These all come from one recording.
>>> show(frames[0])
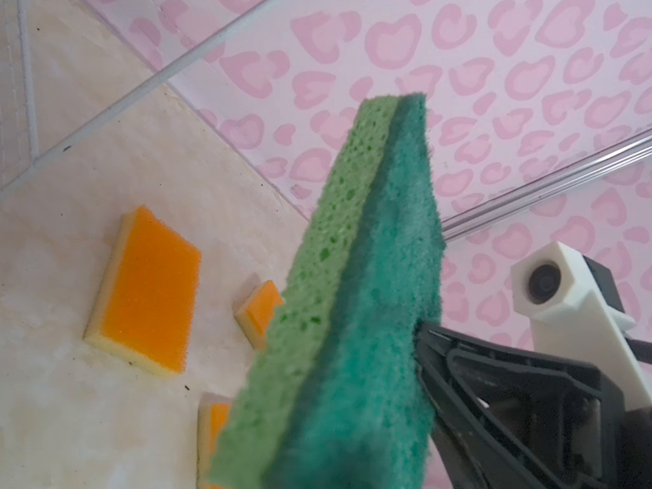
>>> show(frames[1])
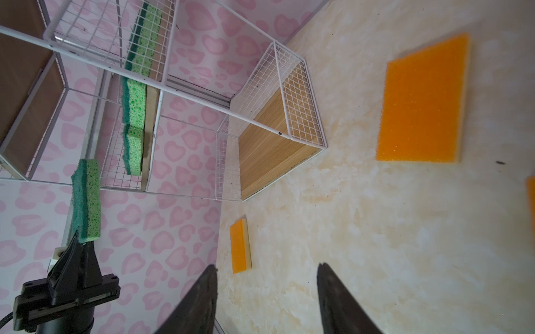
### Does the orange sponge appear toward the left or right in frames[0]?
Left.

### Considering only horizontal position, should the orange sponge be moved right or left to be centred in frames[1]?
Left.

